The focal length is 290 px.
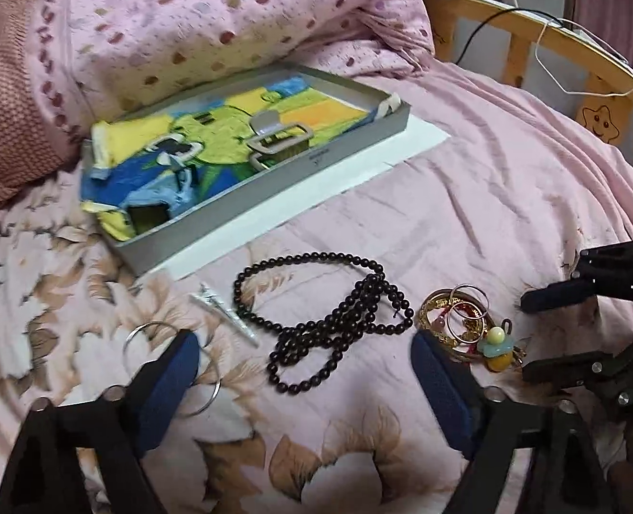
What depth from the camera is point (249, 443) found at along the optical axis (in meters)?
0.122

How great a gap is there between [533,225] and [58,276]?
44.2 centimetres

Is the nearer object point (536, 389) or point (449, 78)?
point (536, 389)

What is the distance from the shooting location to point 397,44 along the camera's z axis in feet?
1.450

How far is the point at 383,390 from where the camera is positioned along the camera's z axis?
142mm

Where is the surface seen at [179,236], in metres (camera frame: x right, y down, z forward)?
(-0.098, -0.015, 0.195)

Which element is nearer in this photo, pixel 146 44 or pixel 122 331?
pixel 122 331

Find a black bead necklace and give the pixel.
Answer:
(329, 314)

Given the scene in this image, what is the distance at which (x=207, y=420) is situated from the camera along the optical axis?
129mm

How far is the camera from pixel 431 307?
17.8 cm

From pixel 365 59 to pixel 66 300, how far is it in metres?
0.565

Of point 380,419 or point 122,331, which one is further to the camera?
point 122,331

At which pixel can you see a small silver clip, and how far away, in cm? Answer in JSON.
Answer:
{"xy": [224, 309], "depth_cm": 17.4}

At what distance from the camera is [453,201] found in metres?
0.246

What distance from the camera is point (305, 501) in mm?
101

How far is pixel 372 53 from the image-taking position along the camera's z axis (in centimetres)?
44.6

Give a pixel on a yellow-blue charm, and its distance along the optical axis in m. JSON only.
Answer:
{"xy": [498, 349], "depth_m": 0.145}

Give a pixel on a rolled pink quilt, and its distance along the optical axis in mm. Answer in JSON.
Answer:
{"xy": [229, 13], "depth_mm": 262}

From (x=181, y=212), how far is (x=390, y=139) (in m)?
0.247

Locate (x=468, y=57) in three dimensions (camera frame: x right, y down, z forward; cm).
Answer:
(34.6, -43.9, 47.7)

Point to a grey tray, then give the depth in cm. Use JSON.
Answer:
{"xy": [300, 161], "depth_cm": 23.6}

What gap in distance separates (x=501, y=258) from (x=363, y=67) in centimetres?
42.2
